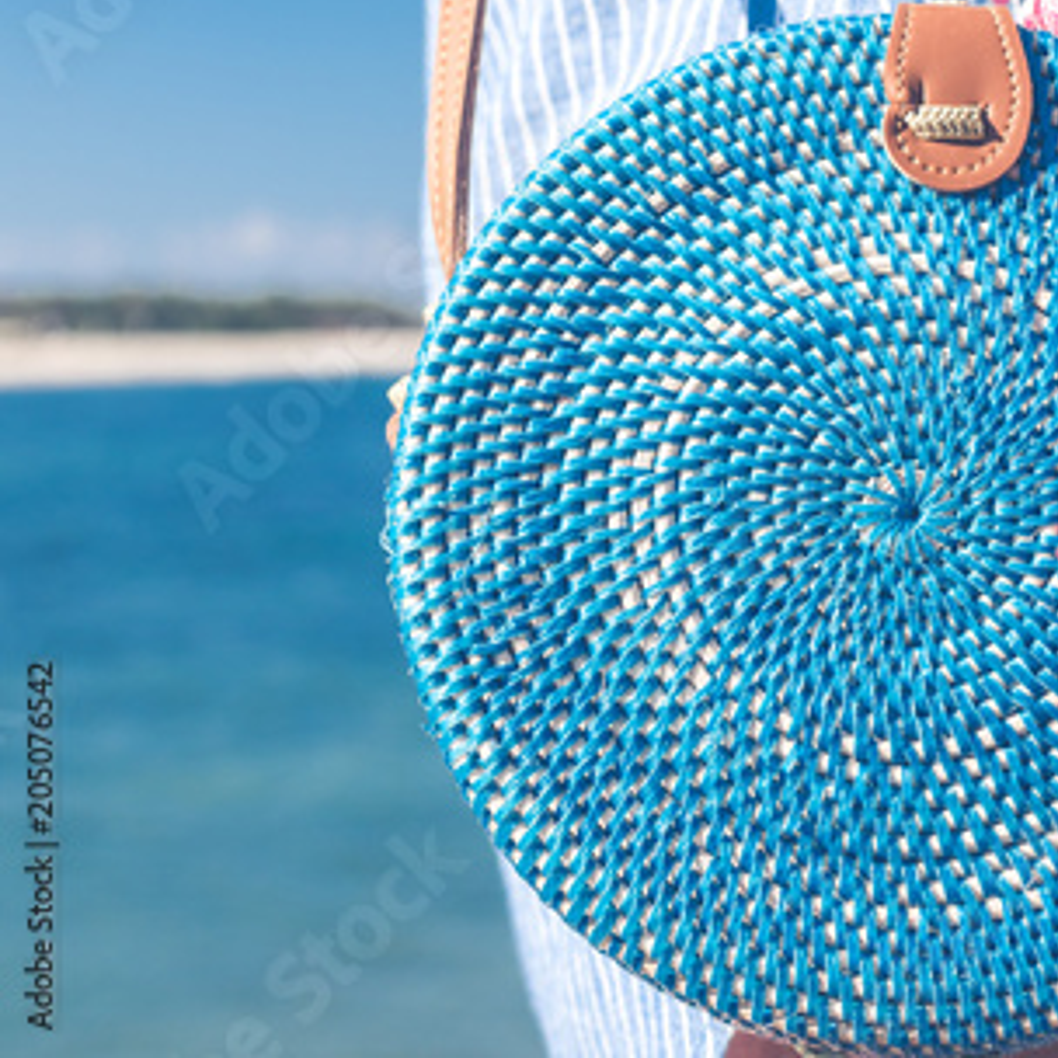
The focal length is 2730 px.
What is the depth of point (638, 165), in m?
0.535
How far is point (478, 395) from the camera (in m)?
0.528
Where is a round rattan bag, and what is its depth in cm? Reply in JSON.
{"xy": [882, 572], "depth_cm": 52.7}
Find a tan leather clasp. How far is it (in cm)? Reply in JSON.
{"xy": [955, 95], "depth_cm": 53.0}
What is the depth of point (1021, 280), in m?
0.529
